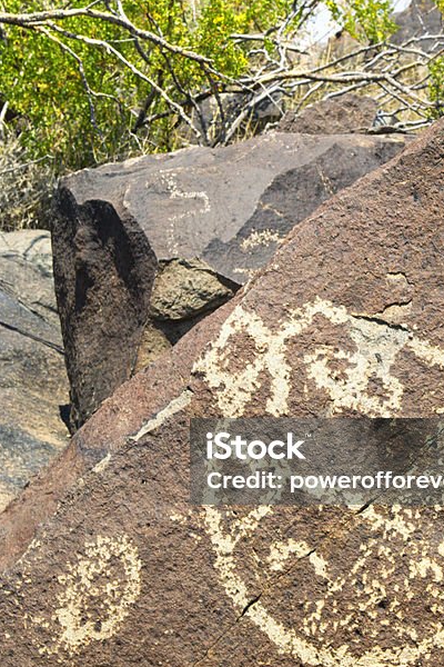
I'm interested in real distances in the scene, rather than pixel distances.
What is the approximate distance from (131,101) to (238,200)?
3248 mm

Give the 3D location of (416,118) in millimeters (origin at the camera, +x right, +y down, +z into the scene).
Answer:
(1473, -1624, 9217)

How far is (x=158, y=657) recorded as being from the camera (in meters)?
2.39

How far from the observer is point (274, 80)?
6590 millimetres

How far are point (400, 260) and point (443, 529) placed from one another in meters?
0.53

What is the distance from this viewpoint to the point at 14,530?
8.42 ft

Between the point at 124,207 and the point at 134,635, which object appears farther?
the point at 124,207

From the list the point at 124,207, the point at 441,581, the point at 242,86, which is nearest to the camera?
the point at 441,581

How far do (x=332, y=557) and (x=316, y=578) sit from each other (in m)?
0.05

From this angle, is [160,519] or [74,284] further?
[74,284]

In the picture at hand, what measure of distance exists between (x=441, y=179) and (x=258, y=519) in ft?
2.54

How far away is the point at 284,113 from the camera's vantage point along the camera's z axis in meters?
7.11

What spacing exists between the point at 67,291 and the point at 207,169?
720 mm

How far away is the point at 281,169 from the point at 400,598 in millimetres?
2030

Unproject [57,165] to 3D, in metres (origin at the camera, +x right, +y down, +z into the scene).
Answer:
(-0.95, -0.97, 7.14)

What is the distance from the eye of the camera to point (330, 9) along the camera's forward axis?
6.57 m

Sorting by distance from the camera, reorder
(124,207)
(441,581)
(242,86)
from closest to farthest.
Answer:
(441,581)
(124,207)
(242,86)

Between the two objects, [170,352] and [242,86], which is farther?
[242,86]

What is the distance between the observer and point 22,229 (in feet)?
22.8

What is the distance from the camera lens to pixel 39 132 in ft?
22.9

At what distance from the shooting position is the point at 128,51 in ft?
21.4

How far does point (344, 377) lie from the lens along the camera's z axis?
2373mm

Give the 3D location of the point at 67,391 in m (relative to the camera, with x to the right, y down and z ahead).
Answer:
(-0.58, 0.22, 4.70)
